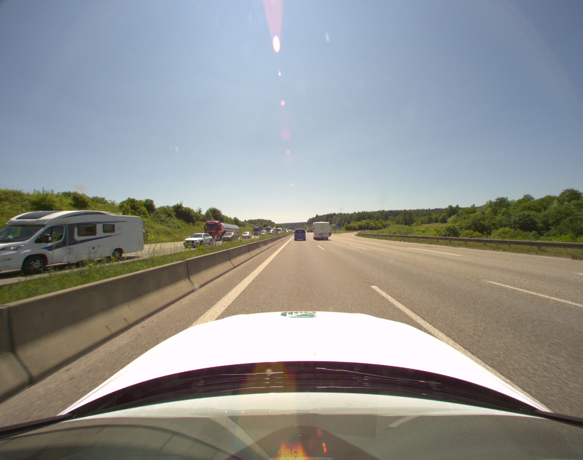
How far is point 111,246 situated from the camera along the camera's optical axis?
1242cm

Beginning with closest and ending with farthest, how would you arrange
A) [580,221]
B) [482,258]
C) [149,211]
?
[482,258] → [149,211] → [580,221]

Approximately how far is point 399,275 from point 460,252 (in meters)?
9.86

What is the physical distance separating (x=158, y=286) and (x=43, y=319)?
6.60 ft

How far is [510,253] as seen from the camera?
13437 mm

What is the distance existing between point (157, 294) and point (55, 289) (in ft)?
5.36

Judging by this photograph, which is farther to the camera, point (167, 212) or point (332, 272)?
point (167, 212)

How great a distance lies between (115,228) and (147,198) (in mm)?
44301

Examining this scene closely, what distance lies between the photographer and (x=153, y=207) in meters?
50.4

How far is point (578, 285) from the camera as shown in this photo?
5663 millimetres

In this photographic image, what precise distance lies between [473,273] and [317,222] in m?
27.5

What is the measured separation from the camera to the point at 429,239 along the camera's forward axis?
2530 cm

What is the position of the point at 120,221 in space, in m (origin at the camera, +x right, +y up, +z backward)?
(-10.42, 0.42, -13.01)

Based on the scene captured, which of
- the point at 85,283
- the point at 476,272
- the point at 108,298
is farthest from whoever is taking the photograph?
the point at 476,272

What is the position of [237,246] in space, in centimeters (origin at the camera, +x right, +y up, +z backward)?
(-298, -89, -1112)

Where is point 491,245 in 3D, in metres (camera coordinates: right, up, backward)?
(14.84, -1.25, -16.54)

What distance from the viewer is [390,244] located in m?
22.2

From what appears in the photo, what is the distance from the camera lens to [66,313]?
2769 millimetres

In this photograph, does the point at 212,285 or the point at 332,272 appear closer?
the point at 212,285

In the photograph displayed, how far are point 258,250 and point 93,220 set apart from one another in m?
9.08

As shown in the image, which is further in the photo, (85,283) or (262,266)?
(262,266)

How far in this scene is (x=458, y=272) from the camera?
758 centimetres

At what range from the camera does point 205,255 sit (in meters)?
6.95
